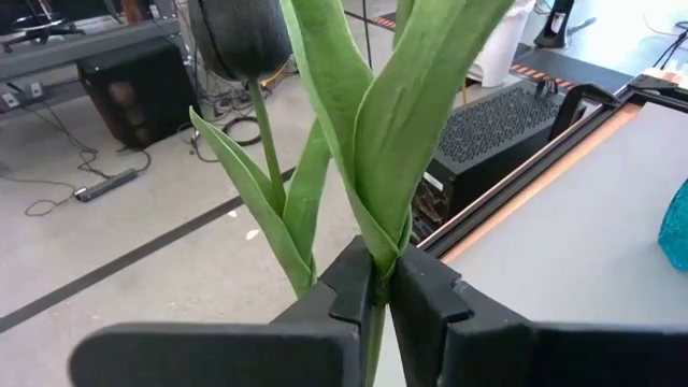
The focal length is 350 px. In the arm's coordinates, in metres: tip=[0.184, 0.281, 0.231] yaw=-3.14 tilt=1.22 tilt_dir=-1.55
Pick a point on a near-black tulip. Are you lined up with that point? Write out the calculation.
Near-black tulip: at (242, 31)
Spot straight below the gripper: (379, 257)
Error right in the picture: about -0.046 m
Error up in the picture: about 0.065 m
Picture right, in the arm's axes = (cos(yaw), sin(yaw)) = (cos(-3.14), sin(-3.14)) = (-1.000, -0.002)
Picture up, in the arm's axes = (-sin(yaw), cos(yaw)) = (0.002, -1.000)
Move = error right * picture right + error up * picture up = -0.046 * (-1.000, -0.002) + 0.065 * (0.002, -1.000) = (0.046, -0.065) m
Target = tip + move = (0.184, 0.281) + (0.046, -0.065) = (0.230, 0.216) m
Distance to move = sqrt(0.046^2 + (-0.065)^2) = 0.080 m
Lined up (within 0.02 m)? 0.080 >= 0.02, so no
